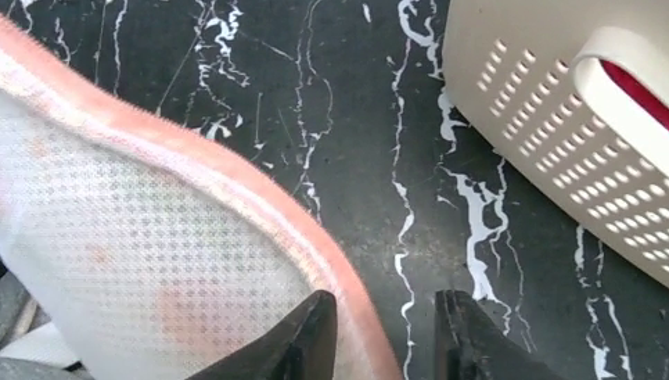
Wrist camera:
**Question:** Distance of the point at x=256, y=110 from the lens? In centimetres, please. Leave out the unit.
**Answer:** 30.8

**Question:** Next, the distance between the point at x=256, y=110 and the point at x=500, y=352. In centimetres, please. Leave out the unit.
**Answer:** 23.2

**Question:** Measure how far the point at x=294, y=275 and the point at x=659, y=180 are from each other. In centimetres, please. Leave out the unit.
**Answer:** 11.9

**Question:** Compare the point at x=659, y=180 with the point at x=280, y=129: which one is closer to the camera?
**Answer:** point at x=659, y=180

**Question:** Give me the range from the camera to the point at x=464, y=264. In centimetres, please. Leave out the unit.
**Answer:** 28.7

